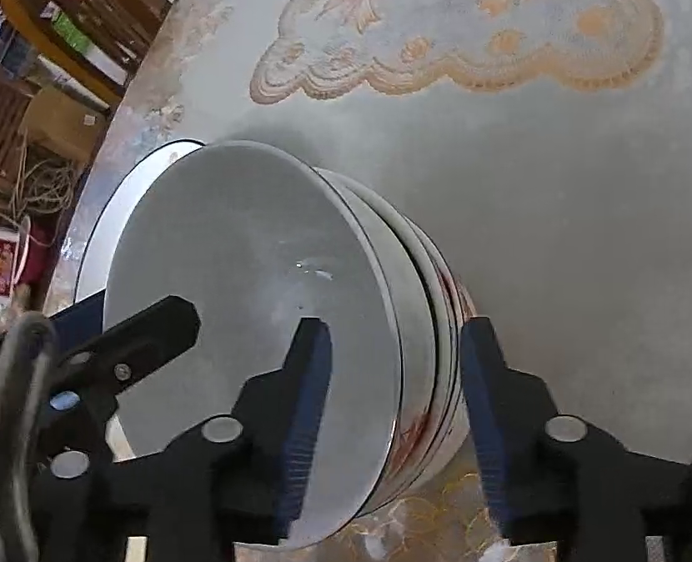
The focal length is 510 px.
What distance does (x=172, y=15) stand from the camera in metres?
0.542

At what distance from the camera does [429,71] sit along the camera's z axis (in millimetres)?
278

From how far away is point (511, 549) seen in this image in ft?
0.610

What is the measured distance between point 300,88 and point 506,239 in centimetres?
19.6

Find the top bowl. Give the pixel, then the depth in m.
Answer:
[264,275], 0.175 m

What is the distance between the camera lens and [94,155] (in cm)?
164.4

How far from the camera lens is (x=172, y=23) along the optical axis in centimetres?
53.5

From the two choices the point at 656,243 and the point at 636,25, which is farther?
the point at 636,25

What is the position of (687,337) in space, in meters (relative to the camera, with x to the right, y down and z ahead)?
(0.130, 0.027, 0.166)

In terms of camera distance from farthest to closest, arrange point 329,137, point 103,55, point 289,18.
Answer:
point 103,55 → point 289,18 → point 329,137

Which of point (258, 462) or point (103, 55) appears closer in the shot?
point (258, 462)

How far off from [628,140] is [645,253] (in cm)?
5.4

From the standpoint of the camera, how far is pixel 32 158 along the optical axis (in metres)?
1.664

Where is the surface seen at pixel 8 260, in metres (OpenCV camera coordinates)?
(-1.244, -0.023, 1.595)

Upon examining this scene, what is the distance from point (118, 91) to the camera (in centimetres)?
85.5

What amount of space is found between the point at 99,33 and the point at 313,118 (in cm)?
79.0

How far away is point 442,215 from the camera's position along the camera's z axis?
24.8cm

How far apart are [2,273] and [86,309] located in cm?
181.5
